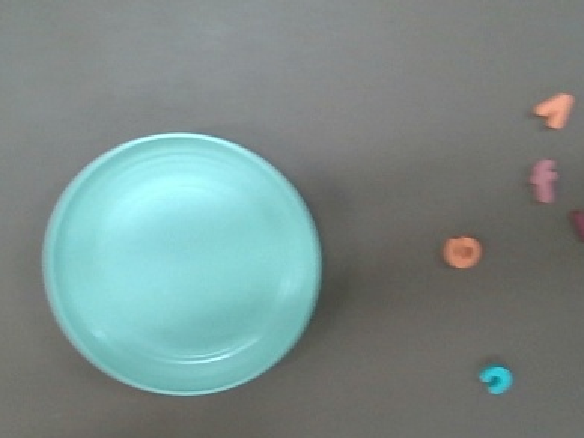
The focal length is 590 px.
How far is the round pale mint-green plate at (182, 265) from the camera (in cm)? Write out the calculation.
True span ~ 20.2 cm
Edges: (42, 264), (319, 264)
Span in the image = 319 - 42 = 277 px
Distance = focal length * true span / span in the image = 590 * 20.2 / 277 = 43.0 cm
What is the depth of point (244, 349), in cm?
46.0
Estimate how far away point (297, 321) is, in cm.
44.7
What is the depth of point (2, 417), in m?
0.47
